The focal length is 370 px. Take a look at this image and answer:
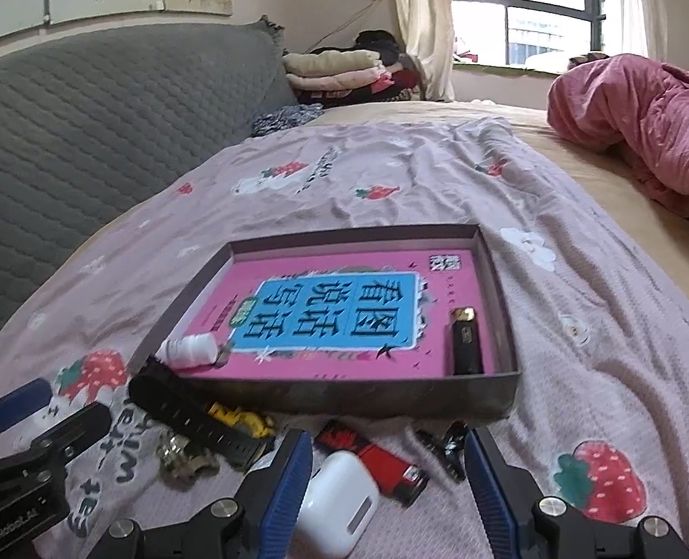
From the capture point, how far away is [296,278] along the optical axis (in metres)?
0.40

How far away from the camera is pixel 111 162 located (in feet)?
2.53

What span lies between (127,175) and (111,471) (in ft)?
2.77

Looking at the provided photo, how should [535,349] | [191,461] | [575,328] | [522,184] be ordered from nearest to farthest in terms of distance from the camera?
[191,461]
[535,349]
[575,328]
[522,184]

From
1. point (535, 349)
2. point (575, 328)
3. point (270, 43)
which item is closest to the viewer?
point (535, 349)

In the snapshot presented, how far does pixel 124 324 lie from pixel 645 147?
0.96 meters

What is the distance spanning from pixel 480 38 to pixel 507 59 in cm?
31.9

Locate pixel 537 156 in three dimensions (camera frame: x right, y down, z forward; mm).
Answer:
(426, -303, 724)

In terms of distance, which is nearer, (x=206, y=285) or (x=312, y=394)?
(x=312, y=394)

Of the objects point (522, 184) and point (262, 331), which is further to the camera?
point (522, 184)

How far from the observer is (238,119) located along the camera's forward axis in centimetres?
133.8

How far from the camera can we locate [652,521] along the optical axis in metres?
0.05

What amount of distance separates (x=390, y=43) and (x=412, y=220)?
98.16 inches

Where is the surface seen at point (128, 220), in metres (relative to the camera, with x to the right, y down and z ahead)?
(-0.476, -0.148, 0.701)

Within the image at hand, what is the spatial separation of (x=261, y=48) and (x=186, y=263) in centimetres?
154.9

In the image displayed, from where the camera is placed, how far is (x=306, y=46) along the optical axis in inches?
88.66

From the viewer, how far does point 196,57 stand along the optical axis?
3.556 ft

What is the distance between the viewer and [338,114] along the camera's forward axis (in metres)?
1.55

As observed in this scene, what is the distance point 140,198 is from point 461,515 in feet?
3.31

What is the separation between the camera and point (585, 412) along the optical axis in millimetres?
191

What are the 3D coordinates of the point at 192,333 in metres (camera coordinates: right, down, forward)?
(-0.153, 0.049, 0.341)

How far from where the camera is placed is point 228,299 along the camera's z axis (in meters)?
0.39

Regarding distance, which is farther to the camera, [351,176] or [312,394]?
[351,176]
